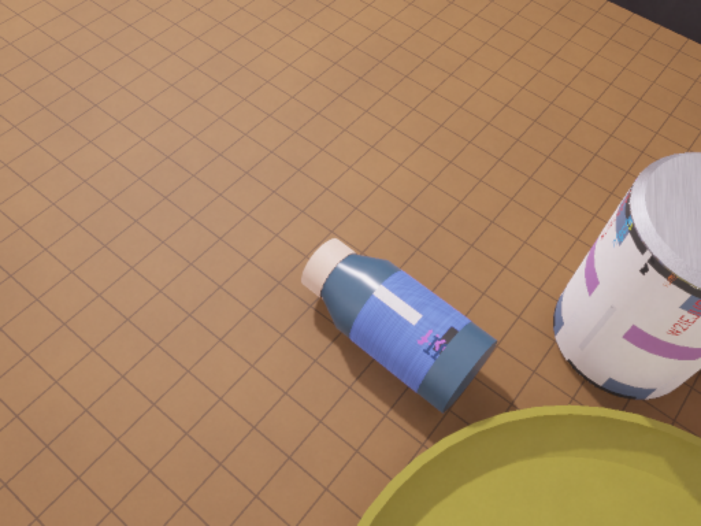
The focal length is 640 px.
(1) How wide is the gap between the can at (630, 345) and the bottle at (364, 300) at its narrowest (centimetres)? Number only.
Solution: 4.0
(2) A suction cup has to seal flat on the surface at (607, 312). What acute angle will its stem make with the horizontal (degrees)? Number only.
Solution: 0
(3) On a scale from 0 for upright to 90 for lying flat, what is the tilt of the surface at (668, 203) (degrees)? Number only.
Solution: 90
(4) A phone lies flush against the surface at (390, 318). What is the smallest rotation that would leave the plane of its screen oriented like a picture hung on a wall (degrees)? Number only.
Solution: 62
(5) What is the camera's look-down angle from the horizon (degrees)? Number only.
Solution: 57
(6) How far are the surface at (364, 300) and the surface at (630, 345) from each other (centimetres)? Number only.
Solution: 12.2
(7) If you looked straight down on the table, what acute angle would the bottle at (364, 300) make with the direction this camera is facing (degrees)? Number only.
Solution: 53
